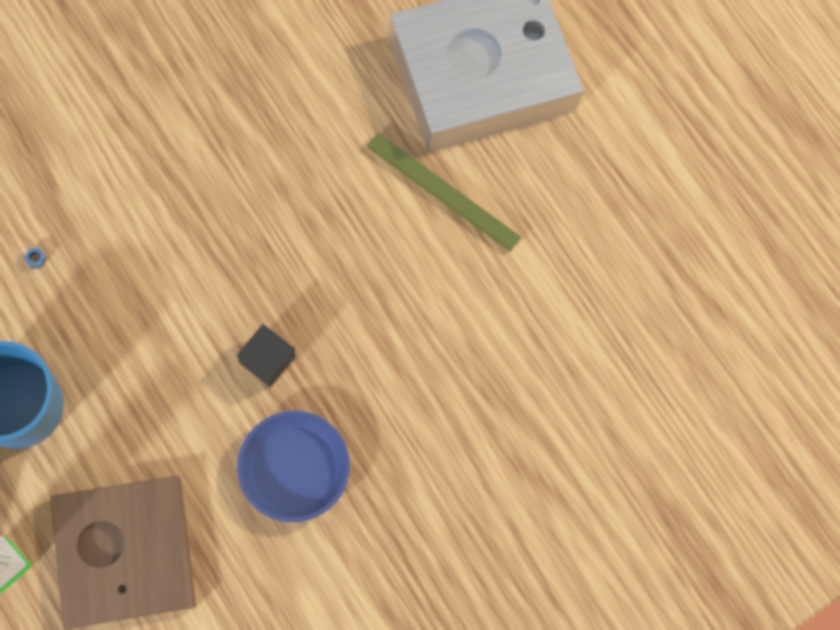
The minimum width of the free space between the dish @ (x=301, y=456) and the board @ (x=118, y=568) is 0.03 meters.
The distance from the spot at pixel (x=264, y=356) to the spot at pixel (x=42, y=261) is 0.13 meters.
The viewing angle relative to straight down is 15 degrees.
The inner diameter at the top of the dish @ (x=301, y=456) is 0.05 meters.
